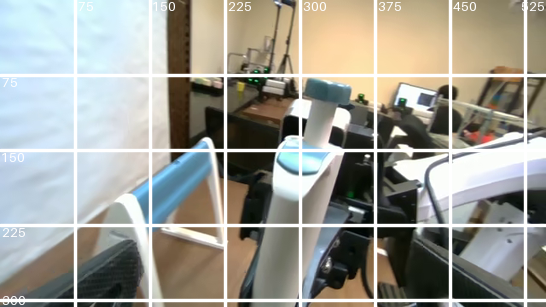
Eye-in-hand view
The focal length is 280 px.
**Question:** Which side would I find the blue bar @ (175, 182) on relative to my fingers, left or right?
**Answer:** left

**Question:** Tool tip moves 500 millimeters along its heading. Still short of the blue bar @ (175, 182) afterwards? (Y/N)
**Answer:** N

